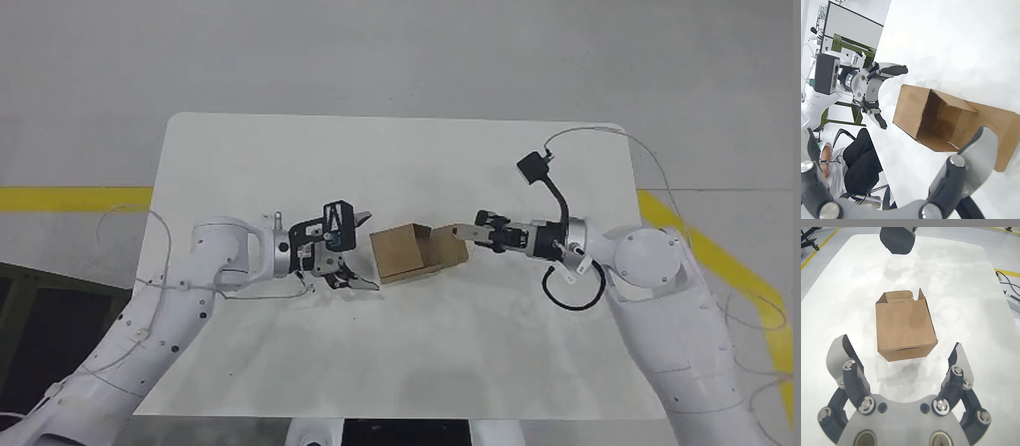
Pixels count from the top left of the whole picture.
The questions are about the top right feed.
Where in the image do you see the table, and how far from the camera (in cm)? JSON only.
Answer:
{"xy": [964, 32], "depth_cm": 26.9}

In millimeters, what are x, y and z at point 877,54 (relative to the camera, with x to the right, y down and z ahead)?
(-150, -253, 610)

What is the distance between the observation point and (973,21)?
0.840ft

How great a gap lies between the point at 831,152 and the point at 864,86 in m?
0.880

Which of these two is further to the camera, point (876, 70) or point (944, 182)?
point (876, 70)

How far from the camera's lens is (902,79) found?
1.389ft

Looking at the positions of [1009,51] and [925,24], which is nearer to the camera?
[1009,51]

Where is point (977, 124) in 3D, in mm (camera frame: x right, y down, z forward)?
(102, 22, 223)

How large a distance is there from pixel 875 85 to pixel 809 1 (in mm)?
6727

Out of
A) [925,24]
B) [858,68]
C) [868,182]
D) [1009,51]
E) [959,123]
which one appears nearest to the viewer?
[1009,51]

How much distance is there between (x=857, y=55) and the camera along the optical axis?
317 millimetres

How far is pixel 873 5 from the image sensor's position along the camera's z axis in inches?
95.52

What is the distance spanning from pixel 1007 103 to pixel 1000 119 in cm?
2.3

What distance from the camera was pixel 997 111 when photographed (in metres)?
0.201

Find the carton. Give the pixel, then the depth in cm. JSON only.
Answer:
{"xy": [909, 109], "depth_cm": 24.3}

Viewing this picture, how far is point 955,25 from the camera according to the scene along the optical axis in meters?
0.287

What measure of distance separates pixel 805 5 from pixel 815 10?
391mm

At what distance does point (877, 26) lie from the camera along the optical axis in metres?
1.455

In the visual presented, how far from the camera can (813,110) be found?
0.419 metres
